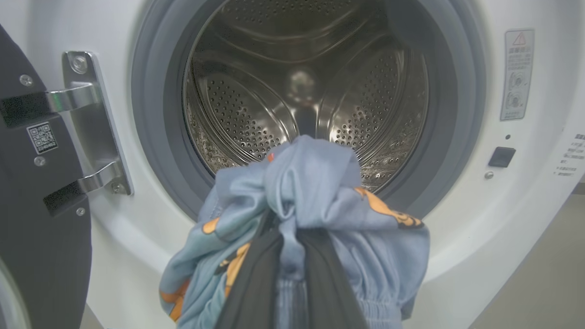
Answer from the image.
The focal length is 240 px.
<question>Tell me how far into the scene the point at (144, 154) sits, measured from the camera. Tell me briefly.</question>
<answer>The z-distance from the camera to the point at (144, 154) is 23.7 cm.</answer>
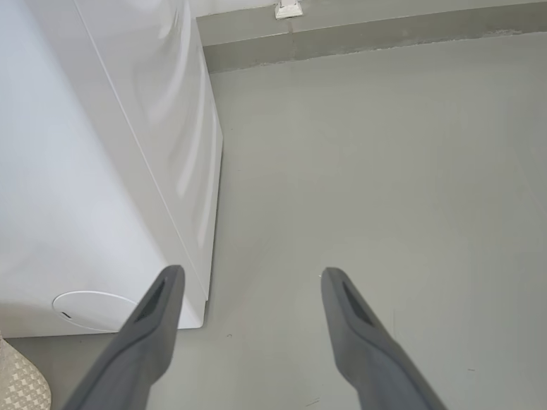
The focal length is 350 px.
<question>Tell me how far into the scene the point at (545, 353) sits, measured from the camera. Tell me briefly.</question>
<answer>The z-distance from the camera to the point at (545, 353) is 38.0 cm.</answer>
